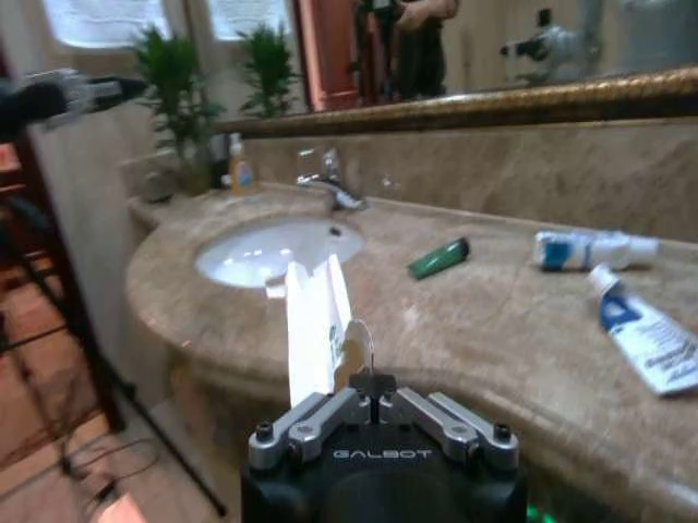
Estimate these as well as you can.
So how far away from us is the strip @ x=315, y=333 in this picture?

Roughly 27.3 cm.

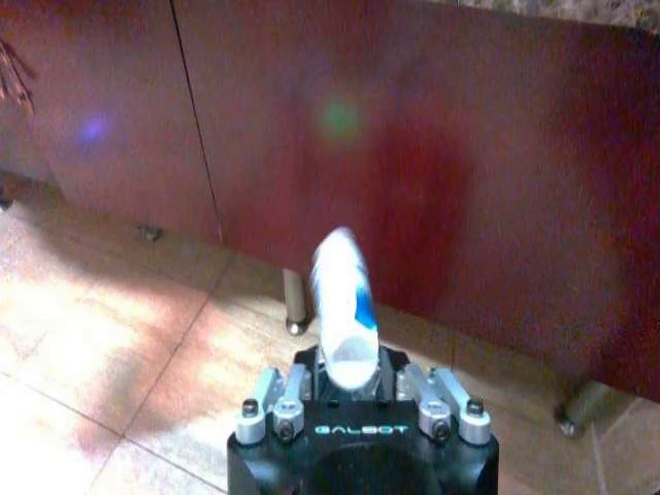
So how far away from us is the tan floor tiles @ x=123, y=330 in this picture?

Roughly 79.9 cm.

